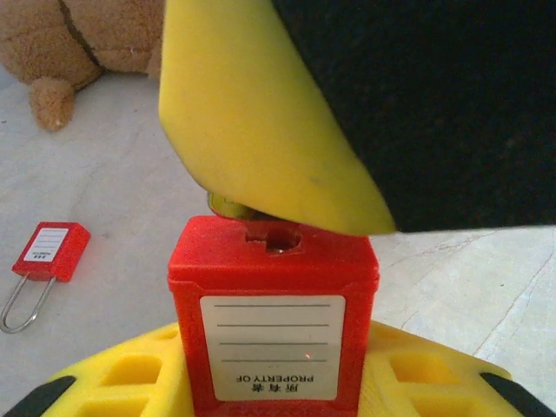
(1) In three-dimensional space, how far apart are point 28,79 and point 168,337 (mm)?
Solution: 446 mm.
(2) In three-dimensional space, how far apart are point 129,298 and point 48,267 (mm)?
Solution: 68 mm.
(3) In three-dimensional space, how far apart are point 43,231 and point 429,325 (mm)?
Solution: 297 mm.
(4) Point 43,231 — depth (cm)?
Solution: 27.7 cm.
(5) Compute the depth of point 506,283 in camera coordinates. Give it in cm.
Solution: 21.4 cm.
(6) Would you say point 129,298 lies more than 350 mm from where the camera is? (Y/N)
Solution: N.
